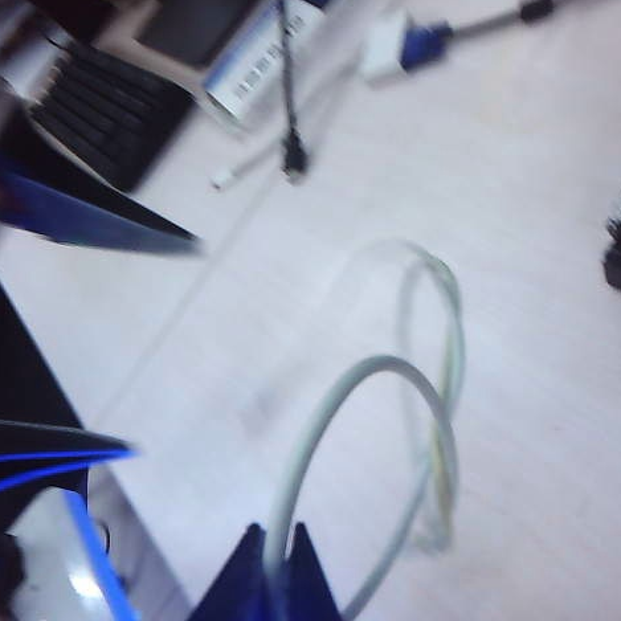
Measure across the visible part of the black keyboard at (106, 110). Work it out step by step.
Physical size ~ 13.5 cm
Edges: (76, 154), (138, 67)
Size in the image = sqrt((138 - 76)**2 + (154 - 67)**2) = 107 px
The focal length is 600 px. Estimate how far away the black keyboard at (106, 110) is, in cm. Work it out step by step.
Depth = focal length * physical size / size in the image = 600 * 13.5 / 107 = 75.7 cm
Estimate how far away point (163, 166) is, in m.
0.680
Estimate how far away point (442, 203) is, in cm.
43.3
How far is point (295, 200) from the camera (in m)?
0.526
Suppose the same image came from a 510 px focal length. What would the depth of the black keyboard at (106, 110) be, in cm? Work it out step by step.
Depth = focal length * physical size / size in the image = 510 * 13.5 / 107 = 64.3 cm
